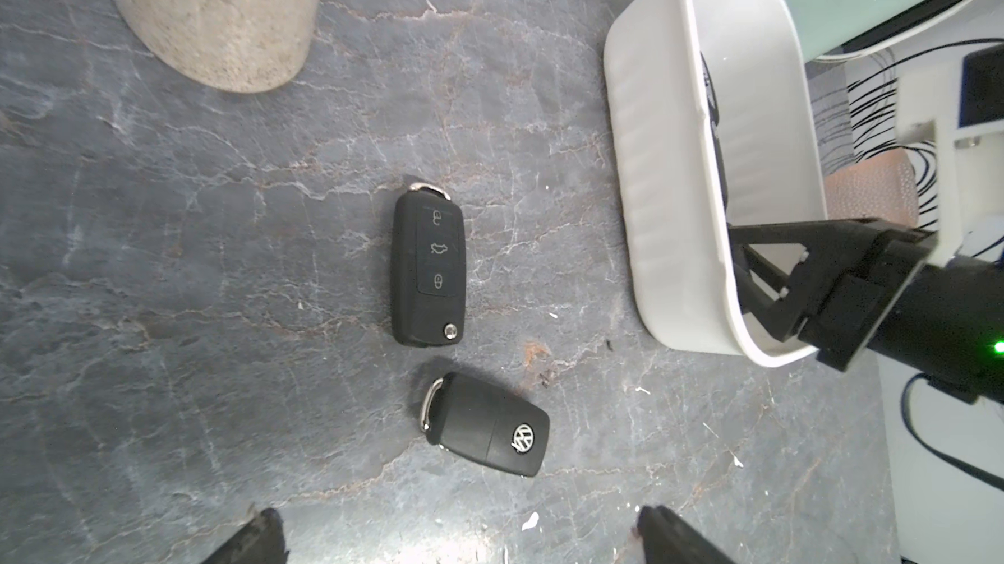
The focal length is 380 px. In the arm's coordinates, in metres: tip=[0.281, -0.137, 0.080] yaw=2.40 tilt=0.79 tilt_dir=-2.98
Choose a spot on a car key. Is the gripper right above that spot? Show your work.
Car key: pixel (429, 231)
Where the gripper would land: (369, 460)
Error right in the image ≈ 0.019 m
Error up in the image ≈ 0.090 m
Image right, in the arm's axes = (cos(yaw), sin(yaw)) = (cos(2.40), sin(2.40)) = (-0.737, 0.675)
Image up, in the arm's axes = (-sin(yaw), cos(yaw)) = (-0.675, -0.737)
Move = error right · image right + error up · image up = 0.019 · (-0.737, 0.675) + 0.090 · (-0.675, -0.737) = (-0.075, -0.054) m
New position = tip + move = (0.281, -0.137) + (-0.075, -0.054) = (0.206, -0.191) m
Length of the move = √((-0.075)² + (-0.054)²) = 0.092 m
Lined up (within 0.02 m)? 0.092 ≥ 0.02, so no
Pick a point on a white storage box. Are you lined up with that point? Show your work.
White storage box: pixel (714, 14)
Where the gripper would land: (369, 460)
Error right in the image ≈ 0.242 m
Error up in the image ≈ 0.279 m
Image right, in the arm's axes = (cos(yaw), sin(yaw)) = (cos(2.40), sin(2.40)) = (-0.737, 0.675)
Image up, in the arm's axes = (-sin(yaw), cos(yaw)) = (-0.675, -0.737)
Move = error right · image right + error up · image up = 0.242 · (-0.737, 0.675) + 0.279 · (-0.675, -0.737) = (-0.367, -0.042) m
New position = tip + move = (0.281, -0.137) + (-0.367, -0.042) = (-0.086, -0.179) m
Length of the move = √((-0.367)² + (-0.042)²) = 0.369 m
Lined up (within 0.02 m)? 0.369 ≥ 0.02, so no
